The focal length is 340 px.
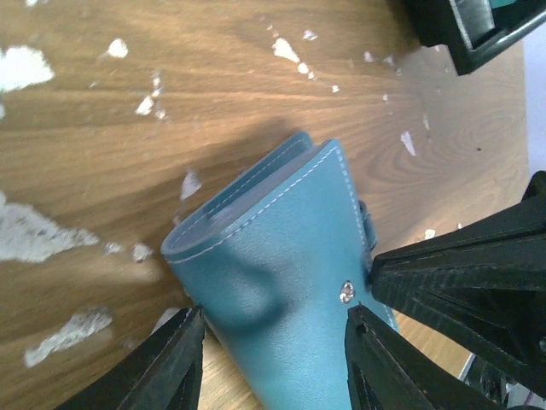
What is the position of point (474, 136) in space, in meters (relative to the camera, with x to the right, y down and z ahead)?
(0.192, -0.068, 0.314)

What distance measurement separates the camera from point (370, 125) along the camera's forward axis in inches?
7.14

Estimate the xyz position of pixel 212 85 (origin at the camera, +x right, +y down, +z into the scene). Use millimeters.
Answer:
(-20, -41, 111)

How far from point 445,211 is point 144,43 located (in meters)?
0.244

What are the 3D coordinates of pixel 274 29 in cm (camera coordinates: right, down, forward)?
(0.1, -7.0, 13.0)

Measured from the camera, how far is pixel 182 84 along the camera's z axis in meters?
0.103

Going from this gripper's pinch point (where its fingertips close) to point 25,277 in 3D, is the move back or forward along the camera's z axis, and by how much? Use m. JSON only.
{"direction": "back", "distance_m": 0.019}

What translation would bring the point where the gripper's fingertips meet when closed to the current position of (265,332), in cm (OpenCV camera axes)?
(-0.3, 0.4, 0.7)

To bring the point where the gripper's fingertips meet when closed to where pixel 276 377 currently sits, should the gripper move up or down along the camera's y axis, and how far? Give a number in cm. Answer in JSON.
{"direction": "down", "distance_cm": 2.1}

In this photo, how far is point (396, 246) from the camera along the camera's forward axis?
204 millimetres

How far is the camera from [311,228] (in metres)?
0.110

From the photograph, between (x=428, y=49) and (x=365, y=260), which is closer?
(x=365, y=260)

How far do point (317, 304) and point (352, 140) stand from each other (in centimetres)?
9.0

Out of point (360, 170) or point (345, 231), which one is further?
point (360, 170)

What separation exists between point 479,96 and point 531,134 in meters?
0.295

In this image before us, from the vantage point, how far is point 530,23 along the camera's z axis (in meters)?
0.187

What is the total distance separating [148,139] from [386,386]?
8.6 centimetres

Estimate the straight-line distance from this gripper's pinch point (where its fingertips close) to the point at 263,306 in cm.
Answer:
0.8

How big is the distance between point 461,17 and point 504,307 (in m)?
0.154

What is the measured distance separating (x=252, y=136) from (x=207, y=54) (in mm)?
31

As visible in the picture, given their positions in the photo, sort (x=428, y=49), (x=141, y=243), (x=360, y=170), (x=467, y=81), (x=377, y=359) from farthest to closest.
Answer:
(x=467, y=81) > (x=428, y=49) > (x=360, y=170) > (x=141, y=243) > (x=377, y=359)

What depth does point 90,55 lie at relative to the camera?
0.279ft

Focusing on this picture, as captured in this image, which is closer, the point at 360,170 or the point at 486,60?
the point at 360,170

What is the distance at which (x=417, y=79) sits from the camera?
22.3 cm

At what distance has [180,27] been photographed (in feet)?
0.336

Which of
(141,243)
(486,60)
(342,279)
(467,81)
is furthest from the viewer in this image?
(467,81)

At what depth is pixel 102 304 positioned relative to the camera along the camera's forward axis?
8.8cm
